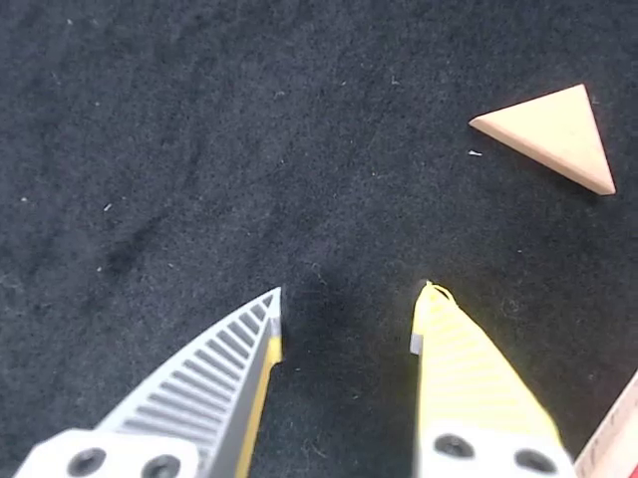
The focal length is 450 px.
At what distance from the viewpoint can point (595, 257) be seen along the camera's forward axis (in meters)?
0.144

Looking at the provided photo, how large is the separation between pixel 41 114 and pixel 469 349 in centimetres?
13.9

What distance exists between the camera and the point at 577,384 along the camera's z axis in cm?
14.4

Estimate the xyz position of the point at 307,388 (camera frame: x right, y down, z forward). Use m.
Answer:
(0.000, 0.048, 0.141)

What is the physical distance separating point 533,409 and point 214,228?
3.79 inches

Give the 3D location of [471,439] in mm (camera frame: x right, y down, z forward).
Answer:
(28, 35, 77)

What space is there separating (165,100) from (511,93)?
0.354 ft

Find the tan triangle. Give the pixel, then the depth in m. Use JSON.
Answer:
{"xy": [553, 134], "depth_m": 0.137}

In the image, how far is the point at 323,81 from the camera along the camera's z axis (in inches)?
5.58

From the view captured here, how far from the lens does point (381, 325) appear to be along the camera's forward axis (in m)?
0.142

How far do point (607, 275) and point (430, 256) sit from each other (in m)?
0.057

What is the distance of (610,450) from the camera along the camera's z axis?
0.138 m

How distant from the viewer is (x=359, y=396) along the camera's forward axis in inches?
5.59

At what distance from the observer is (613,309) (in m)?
0.144

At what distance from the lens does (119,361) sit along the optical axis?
0.458ft
